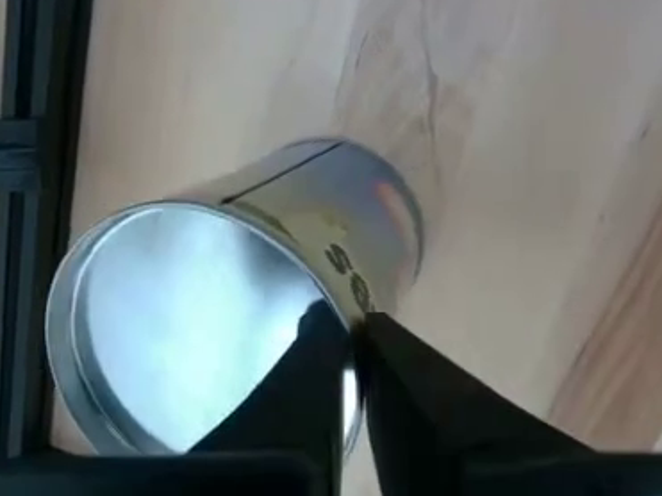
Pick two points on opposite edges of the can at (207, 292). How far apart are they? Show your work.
Physical span ≈ 11.3 cm
Edges: (59, 392), (391, 168)
Span in pixels = √((391 − 59)² + (392 − 168)²) = 400 px
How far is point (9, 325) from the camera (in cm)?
25.2
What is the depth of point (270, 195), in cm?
12.3
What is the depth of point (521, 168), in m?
0.174
